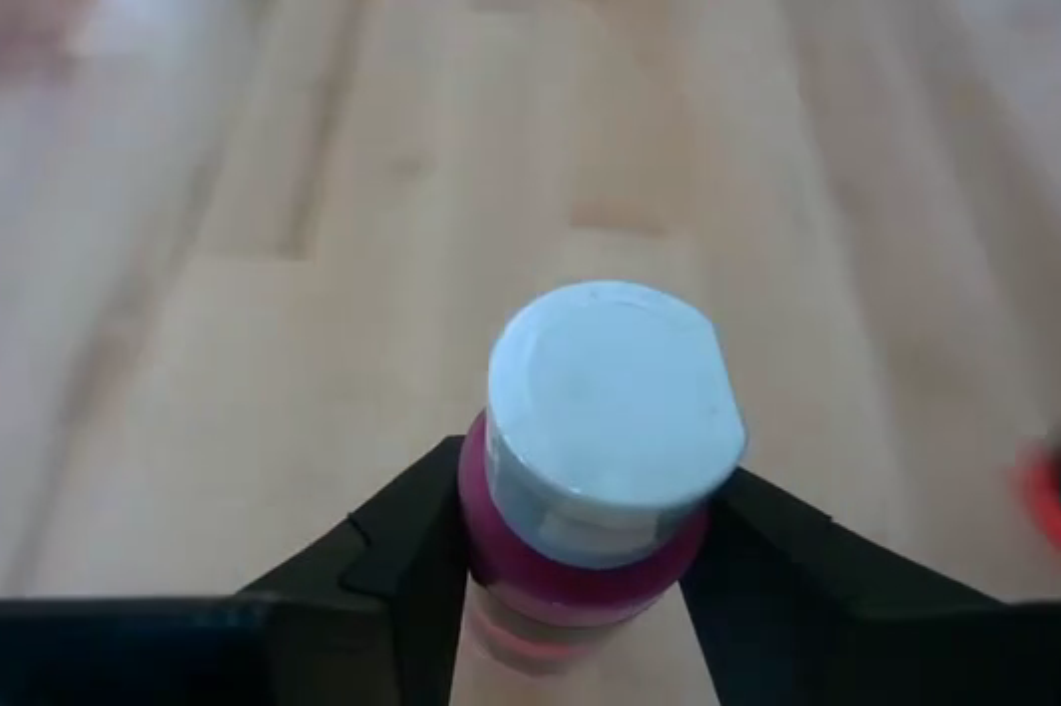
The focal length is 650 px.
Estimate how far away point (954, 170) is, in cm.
22.6
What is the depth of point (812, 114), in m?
0.243
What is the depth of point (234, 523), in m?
0.176
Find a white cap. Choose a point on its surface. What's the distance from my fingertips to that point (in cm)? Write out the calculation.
Where the fingertips would meet: at (570, 465), depth ~ 11.0 cm
White cap: at (617, 437), depth ~ 6.0 cm
Forward = object depth - fingertip depth = 6.0 - 11.0 = -5.0 cm
Right of the fingertips ~ 0.0 cm
Down from the fingertips ~ -1.1 cm
Straight-line distance = sqrt(forward**2 + right**2 + down**2) = sqrt((-5.0)**2 + 0.0**2 + (-1.1)**2) = 5.1 cm
